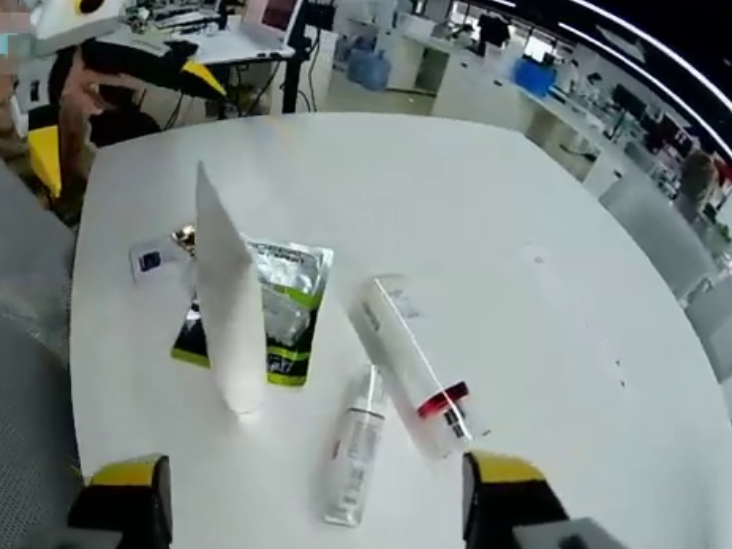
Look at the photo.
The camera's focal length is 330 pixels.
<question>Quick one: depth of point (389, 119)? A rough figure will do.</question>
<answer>69 centimeters, roughly.</answer>
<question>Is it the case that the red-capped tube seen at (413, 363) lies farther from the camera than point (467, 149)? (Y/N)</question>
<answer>N</answer>
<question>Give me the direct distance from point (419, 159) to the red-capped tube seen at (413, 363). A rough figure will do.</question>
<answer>43 centimeters or so.</answer>
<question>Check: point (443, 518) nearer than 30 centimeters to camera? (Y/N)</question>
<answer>Y</answer>
